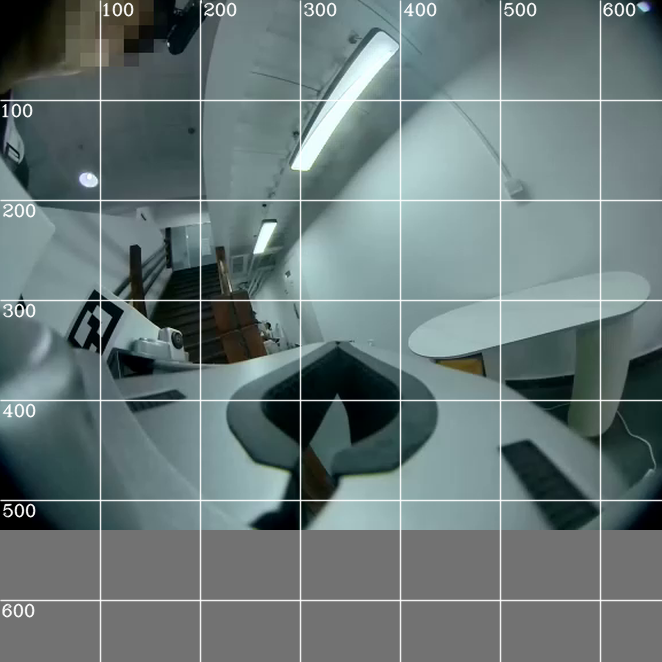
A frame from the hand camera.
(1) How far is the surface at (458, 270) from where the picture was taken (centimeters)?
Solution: 103.8cm
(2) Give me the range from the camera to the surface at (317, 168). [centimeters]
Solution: 197.3cm
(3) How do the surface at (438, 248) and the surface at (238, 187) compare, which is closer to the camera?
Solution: The surface at (438, 248)
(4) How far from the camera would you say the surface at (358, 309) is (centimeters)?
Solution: 203.3cm
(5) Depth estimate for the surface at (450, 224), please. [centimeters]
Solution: 102.4cm
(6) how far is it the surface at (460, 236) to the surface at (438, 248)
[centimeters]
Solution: 18.1cm
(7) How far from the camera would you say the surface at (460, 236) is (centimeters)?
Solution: 98.3cm
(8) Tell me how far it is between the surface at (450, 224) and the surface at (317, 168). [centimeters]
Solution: 165.6cm
